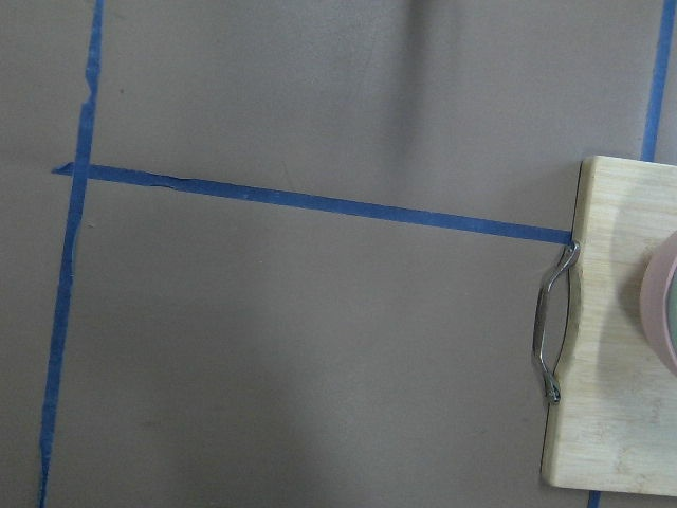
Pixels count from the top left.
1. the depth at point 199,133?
Approx. 34 centimeters.
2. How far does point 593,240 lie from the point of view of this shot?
Approx. 35 centimeters.
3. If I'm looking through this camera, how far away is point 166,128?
Approx. 34 centimeters.
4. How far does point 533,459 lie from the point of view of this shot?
Approx. 36 centimeters.
